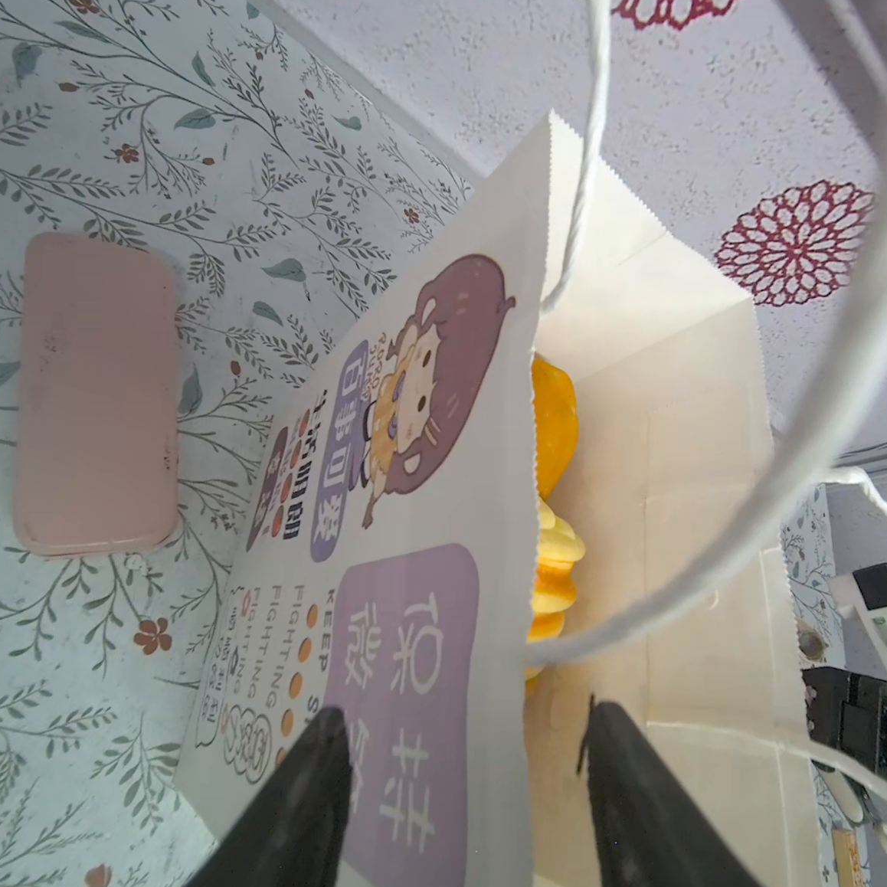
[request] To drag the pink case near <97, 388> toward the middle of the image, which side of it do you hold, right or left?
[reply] Right.
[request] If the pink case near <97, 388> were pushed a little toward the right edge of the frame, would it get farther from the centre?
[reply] No.
